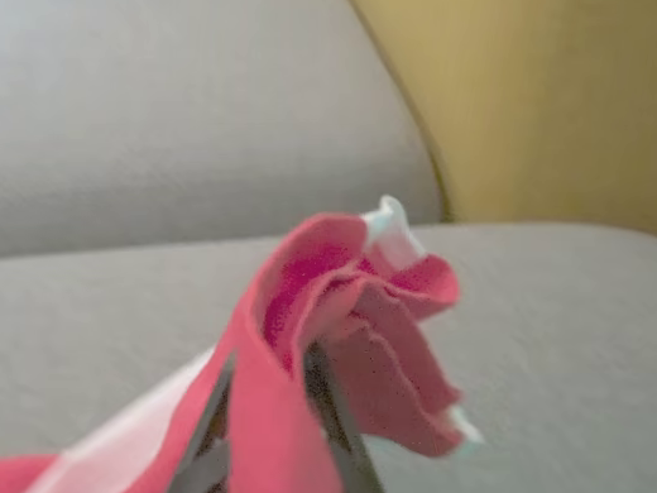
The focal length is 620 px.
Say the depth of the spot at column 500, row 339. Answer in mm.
Maybe 277 millimetres.
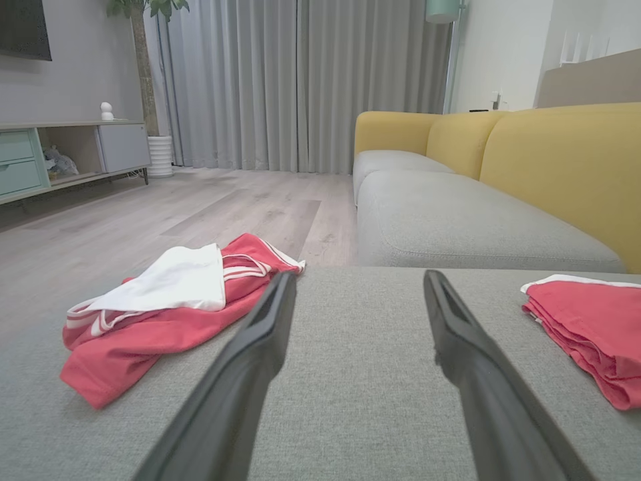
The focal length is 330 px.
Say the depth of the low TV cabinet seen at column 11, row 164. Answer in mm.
Maybe 1715 millimetres.
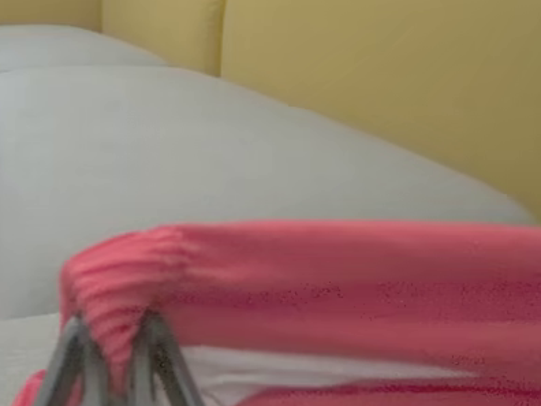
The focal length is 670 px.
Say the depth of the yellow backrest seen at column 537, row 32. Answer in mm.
Maybe 865 millimetres.
